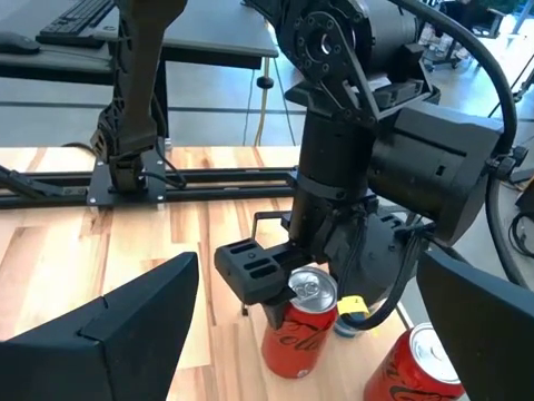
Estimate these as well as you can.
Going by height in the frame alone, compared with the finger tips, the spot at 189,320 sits lower.
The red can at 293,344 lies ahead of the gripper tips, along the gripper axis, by 18.3 centimeters.
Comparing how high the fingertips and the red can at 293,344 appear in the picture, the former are higher.
